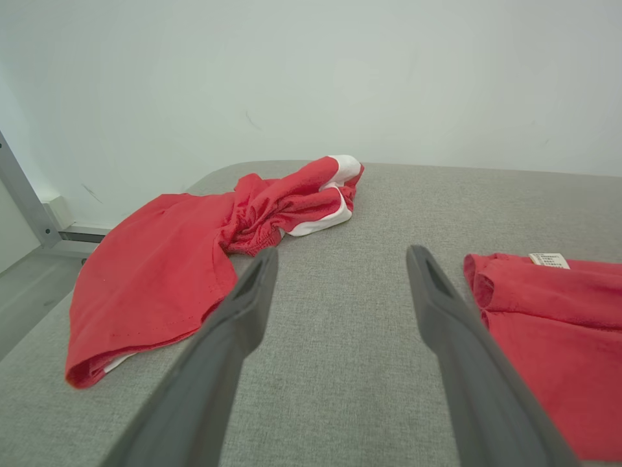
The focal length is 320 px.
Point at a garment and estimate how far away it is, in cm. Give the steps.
Pixel: (158, 277)
Edges: (69, 342), (317, 160)
Size in the image = sqrt((317 - 69)**2 + (342 - 160)**2) = 308 px
Physical size ~ 25.4 cm
Distance from the camera = focal length * physical size / size in the image = 320 * 25.4 / 308 = 26.4 cm
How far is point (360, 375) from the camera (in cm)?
20.3
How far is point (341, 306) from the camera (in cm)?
24.4
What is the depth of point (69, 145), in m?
0.73
